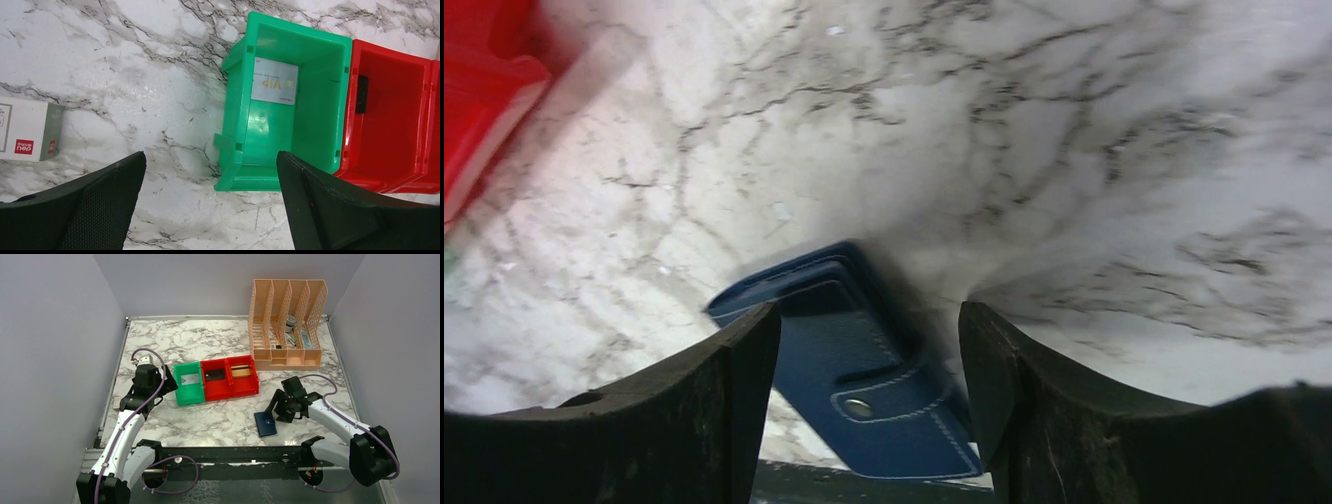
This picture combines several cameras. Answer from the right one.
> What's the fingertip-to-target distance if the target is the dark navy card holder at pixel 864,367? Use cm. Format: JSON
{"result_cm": 2.5}
